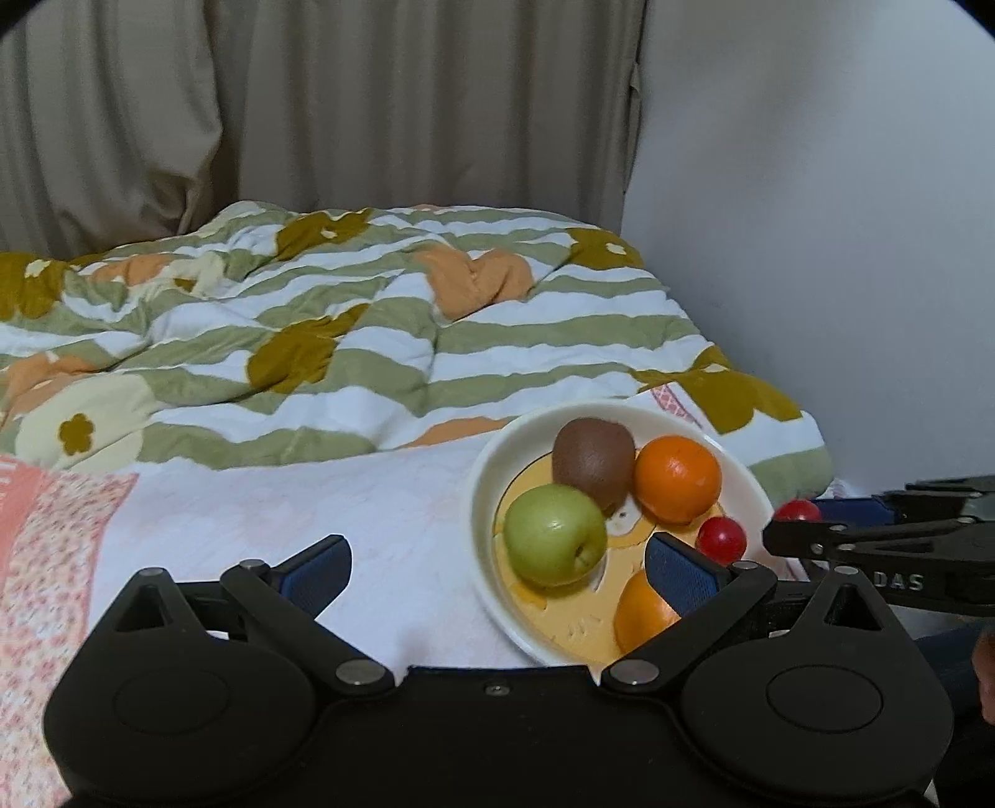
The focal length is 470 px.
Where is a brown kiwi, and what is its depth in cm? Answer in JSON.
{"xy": [592, 462], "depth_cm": 27.1}
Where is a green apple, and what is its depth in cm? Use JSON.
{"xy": [554, 535], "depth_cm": 21.9}
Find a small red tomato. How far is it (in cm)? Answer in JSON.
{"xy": [720, 539], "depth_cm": 25.1}
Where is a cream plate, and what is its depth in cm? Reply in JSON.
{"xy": [482, 491], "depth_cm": 26.4}
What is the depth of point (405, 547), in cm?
26.2
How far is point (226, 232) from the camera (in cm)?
87.3
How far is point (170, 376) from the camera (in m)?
0.560
